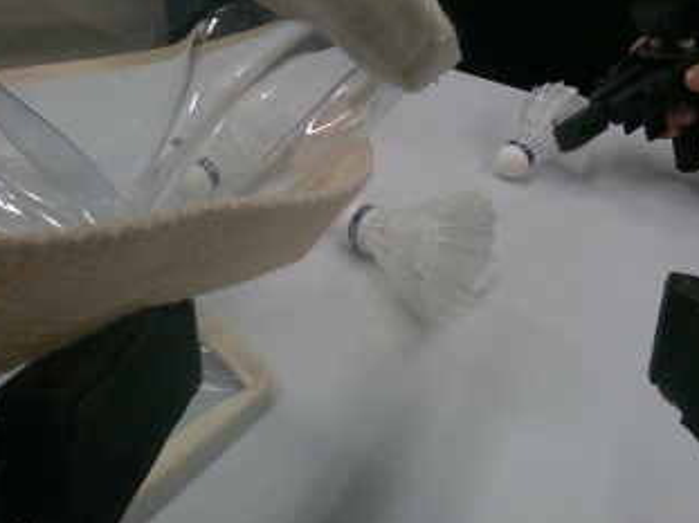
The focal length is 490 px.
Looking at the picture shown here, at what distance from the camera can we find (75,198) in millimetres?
268

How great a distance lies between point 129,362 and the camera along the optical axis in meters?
0.07

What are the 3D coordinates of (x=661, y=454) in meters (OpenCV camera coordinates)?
(0.122, 0.075, 0.182)

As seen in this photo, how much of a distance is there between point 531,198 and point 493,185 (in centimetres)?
2.9

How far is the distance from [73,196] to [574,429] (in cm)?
26.9

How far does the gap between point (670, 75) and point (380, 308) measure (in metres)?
0.28

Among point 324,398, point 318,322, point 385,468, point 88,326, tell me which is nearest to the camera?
point 88,326

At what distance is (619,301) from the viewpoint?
0.857 feet

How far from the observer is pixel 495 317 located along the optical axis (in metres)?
0.24

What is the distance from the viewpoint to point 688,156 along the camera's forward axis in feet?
1.27

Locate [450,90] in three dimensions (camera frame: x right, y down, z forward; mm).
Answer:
(113, -189, 534)

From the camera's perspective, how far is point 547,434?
0.18 m

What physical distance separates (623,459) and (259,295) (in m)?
0.17

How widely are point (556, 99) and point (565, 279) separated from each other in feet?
0.60

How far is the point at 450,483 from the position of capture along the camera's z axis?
16.3 centimetres

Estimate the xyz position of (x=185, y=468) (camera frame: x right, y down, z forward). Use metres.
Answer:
(-0.050, 0.064, 0.153)

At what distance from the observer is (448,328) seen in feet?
0.74

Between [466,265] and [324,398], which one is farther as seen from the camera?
[466,265]

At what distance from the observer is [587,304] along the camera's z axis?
0.26 metres

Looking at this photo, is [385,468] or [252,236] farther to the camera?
[385,468]

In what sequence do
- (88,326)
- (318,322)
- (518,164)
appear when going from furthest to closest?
(518,164) → (318,322) → (88,326)

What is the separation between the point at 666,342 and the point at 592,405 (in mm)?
138

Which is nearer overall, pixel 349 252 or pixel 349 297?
pixel 349 297
